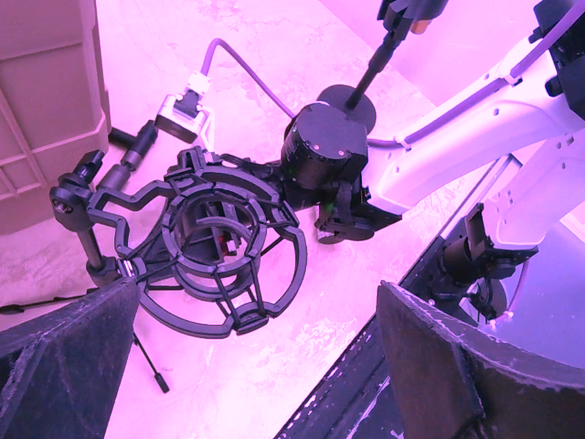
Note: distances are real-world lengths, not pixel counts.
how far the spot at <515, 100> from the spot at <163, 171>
Approximately 428 millimeters.

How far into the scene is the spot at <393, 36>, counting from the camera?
Approximately 530 millimeters.

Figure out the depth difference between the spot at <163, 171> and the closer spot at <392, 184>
Approximately 179 millimeters.

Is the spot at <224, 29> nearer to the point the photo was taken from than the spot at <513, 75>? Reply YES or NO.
NO.

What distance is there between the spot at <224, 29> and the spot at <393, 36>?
Approximately 317 millimeters.

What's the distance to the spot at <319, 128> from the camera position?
Approximately 330 millimeters.

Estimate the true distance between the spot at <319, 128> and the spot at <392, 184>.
Approximately 88 millimeters.

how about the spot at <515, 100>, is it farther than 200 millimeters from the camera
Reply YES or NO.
YES.

